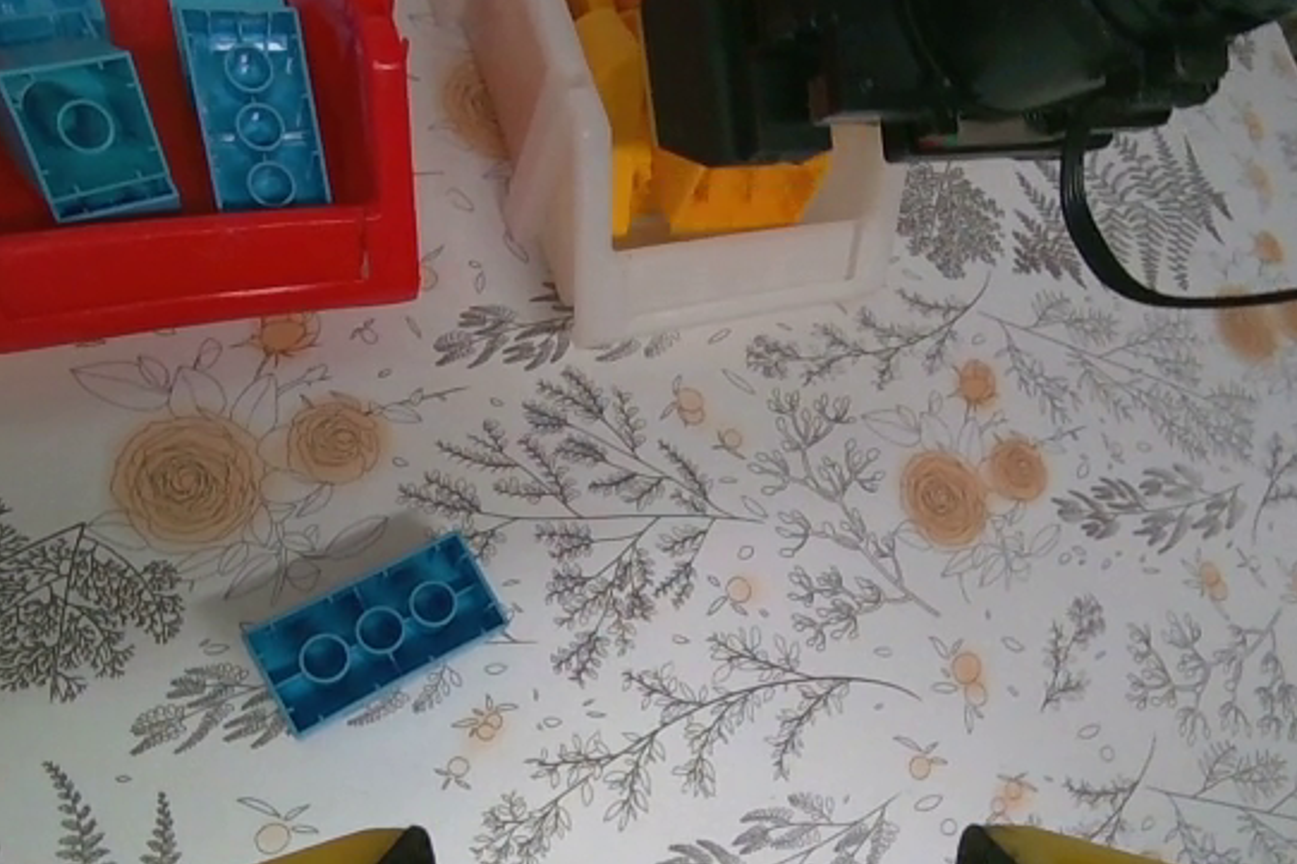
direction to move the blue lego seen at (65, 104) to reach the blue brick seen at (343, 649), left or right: right
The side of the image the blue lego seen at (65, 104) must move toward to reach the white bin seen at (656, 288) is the right.
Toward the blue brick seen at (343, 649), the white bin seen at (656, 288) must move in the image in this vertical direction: down.
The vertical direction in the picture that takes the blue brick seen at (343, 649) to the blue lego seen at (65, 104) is up.
